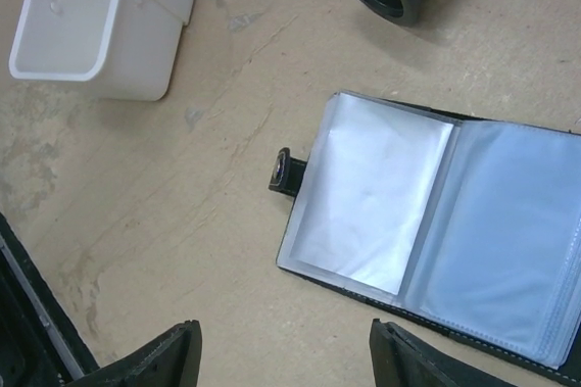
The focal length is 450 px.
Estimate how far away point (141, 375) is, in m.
0.093
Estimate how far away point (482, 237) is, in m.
0.200
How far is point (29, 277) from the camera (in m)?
0.362
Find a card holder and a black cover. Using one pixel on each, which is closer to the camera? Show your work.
Card holder: at (432, 187), depth ≈ 21.5 cm
Black cover: at (577, 373), depth ≈ 18.1 cm
Compare the depths: 18.1 < 21.5
Answer: black cover
